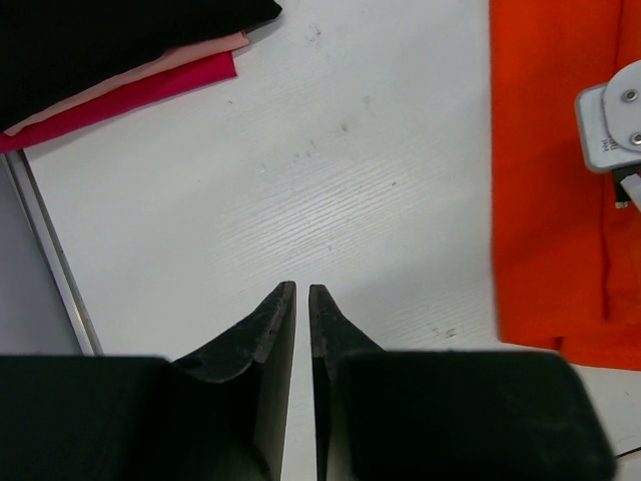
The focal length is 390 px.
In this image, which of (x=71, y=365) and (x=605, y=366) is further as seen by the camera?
(x=605, y=366)

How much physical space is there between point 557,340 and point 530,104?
18.6 cm

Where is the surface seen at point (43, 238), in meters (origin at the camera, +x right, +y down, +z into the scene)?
(-0.263, -0.007, 0.373)

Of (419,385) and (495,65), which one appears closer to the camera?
(419,385)

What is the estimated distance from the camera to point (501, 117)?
312 mm

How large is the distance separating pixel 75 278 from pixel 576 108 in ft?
1.286

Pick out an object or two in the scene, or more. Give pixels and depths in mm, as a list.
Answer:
- pink-red shirt [151,86]: 331 mm

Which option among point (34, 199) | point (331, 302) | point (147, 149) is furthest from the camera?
point (34, 199)

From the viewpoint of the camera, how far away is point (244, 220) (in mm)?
336

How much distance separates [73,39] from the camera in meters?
0.280

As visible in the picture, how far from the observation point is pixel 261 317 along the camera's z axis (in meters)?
0.106

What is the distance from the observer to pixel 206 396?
4.5cm

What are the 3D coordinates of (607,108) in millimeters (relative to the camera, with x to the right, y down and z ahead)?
(133, -63, 176)

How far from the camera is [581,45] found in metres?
0.306

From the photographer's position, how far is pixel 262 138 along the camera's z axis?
0.335 m

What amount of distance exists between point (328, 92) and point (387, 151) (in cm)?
7.1

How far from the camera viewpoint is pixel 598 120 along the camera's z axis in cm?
18.1

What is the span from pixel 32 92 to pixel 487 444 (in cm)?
36.7
